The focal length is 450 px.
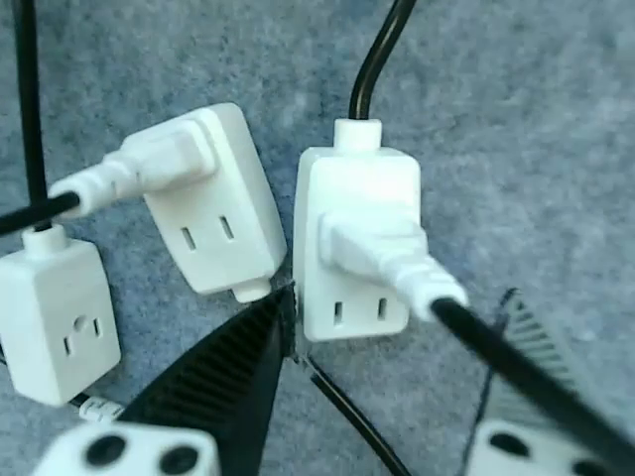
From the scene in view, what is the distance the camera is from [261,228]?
0.379 ft

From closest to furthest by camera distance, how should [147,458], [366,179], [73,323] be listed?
[147,458], [366,179], [73,323]

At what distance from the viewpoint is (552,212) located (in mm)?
118

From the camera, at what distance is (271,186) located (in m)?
0.131

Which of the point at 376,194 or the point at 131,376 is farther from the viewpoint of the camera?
the point at 131,376

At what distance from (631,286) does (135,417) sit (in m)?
0.125

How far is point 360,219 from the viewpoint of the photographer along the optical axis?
10.3 centimetres

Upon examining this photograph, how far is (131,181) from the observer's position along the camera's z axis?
0.085 m

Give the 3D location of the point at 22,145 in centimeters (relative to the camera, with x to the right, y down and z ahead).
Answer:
(-9.4, -3.0, 14.3)

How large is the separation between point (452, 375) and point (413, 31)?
10.0 cm

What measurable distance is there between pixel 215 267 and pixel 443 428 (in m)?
0.092

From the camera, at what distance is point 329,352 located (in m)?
0.146

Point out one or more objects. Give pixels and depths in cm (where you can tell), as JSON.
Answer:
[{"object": "tilted block", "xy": [223, 212], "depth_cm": 11.5}, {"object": "white plug", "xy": [382, 253]}]

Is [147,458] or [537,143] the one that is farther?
[537,143]

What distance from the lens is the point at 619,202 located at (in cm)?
11.4

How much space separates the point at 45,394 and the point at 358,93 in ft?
0.419

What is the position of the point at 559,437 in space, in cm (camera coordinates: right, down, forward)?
(4.1, 3.3, 7.6)

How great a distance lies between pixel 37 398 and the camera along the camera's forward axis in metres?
0.139
